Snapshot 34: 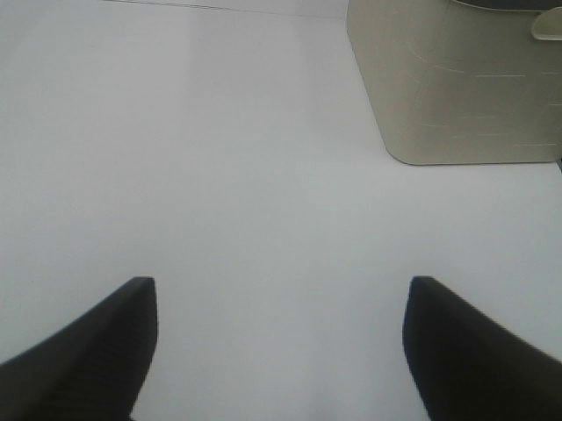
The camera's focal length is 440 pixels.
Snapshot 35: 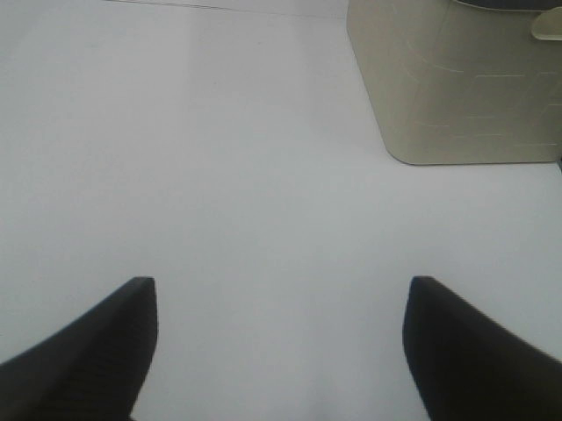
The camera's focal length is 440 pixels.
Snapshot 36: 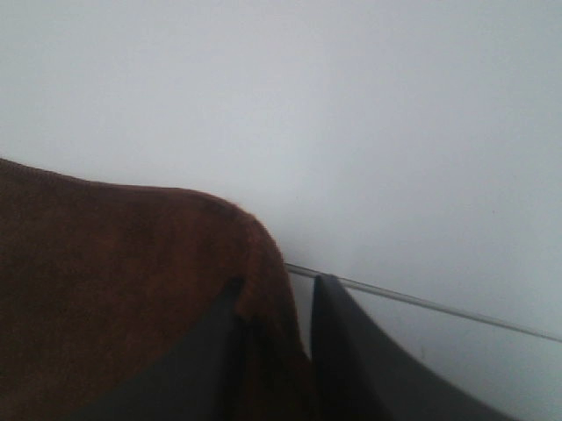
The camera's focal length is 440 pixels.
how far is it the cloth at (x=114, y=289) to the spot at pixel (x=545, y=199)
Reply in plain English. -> The cloth at (x=114, y=289) and the spot at pixel (x=545, y=199) are 20.8 centimetres apart.
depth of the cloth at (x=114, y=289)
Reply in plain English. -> The picture puts the cloth at (x=114, y=289) at a depth of 19.7 centimetres.
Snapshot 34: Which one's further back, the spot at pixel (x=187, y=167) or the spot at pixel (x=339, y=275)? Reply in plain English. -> Between the spot at pixel (x=339, y=275) and the spot at pixel (x=187, y=167), the one that lies farther from the camera is the spot at pixel (x=187, y=167).
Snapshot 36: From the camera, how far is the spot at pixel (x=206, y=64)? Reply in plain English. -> Relative to the camera, the spot at pixel (x=206, y=64) sits at a depth of 26.0 centimetres.
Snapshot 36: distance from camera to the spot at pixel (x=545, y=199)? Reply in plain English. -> The spot at pixel (x=545, y=199) is at a depth of 21.6 centimetres.
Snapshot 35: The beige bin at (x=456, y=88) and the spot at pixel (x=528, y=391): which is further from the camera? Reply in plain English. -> Between the beige bin at (x=456, y=88) and the spot at pixel (x=528, y=391), the greater distance from the camera belongs to the beige bin at (x=456, y=88).
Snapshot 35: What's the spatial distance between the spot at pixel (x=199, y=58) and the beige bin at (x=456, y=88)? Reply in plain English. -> The distance separating the spot at pixel (x=199, y=58) and the beige bin at (x=456, y=88) is roughly 33.9 centimetres.
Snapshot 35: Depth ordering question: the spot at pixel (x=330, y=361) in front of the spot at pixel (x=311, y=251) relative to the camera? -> Yes.
